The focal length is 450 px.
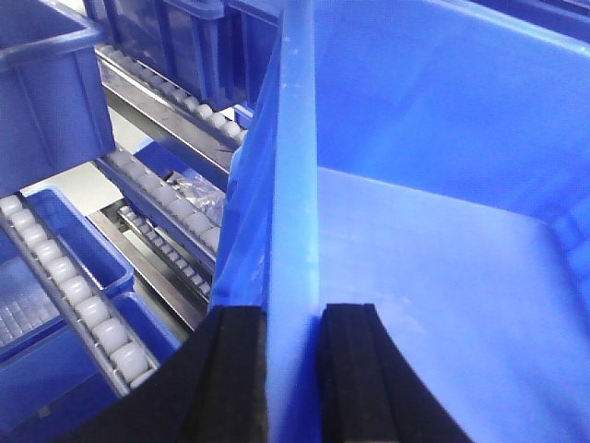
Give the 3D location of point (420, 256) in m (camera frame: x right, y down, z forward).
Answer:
(0.107, 0.043, 0.357)

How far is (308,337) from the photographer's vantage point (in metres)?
0.109

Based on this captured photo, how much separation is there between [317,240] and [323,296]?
0.220 m

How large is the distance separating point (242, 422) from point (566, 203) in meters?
0.399

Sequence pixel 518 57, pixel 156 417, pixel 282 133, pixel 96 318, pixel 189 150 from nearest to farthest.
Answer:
pixel 156 417, pixel 282 133, pixel 518 57, pixel 96 318, pixel 189 150

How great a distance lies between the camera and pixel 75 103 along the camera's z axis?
1.738ft

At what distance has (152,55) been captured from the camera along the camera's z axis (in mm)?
739

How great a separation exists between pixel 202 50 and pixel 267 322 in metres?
0.579

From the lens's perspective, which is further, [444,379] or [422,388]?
[444,379]

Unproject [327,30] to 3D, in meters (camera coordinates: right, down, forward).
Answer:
(0.029, -0.113, 0.305)

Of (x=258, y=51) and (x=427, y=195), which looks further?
(x=258, y=51)

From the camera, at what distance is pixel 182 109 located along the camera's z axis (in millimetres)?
684

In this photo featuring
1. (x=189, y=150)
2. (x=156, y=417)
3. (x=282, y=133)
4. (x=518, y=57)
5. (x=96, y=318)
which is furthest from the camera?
(x=189, y=150)

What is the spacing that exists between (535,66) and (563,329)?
0.203 meters

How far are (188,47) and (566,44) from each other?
0.493 m

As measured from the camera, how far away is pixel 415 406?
7.5 cm

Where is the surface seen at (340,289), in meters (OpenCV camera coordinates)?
(0.040, 0.063, 0.322)

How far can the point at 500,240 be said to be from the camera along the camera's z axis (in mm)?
385

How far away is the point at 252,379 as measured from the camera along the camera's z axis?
0.084 metres

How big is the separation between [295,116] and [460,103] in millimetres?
215

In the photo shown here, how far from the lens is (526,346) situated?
0.335 m

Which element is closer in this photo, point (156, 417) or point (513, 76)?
point (156, 417)

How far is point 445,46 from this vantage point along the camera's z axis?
311 millimetres
